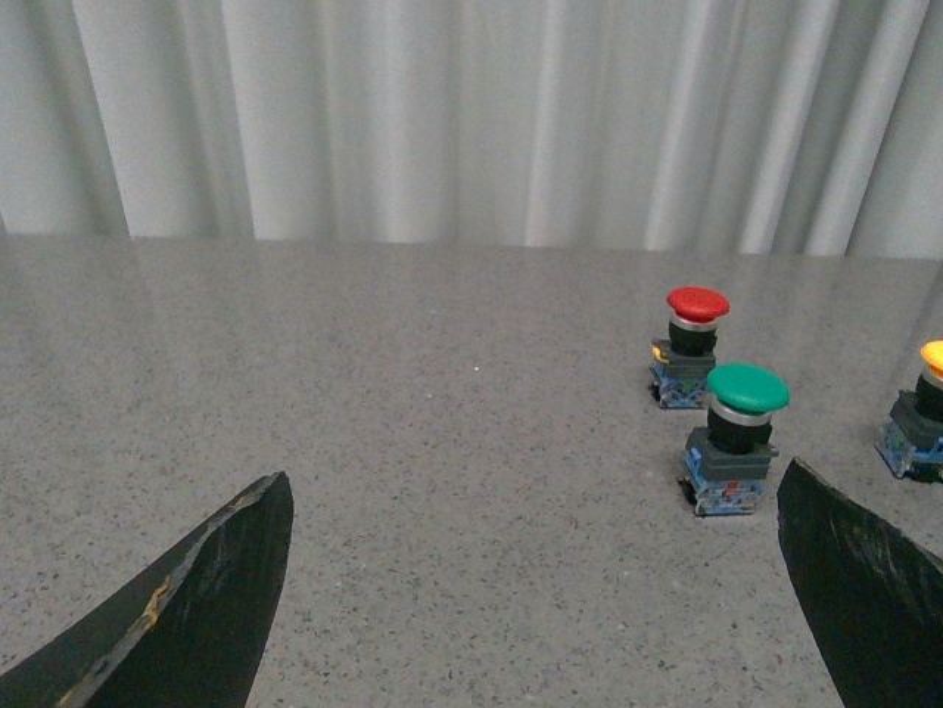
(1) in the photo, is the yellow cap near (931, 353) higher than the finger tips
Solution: yes
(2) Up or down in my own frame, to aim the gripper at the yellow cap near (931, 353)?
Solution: down
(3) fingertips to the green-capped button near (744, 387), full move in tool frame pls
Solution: right by 12.0 cm, down by 8.2 cm, forward by 15.6 cm
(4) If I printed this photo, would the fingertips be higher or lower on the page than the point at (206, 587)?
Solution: higher
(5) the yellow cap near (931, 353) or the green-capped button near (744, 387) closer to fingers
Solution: green-capped button
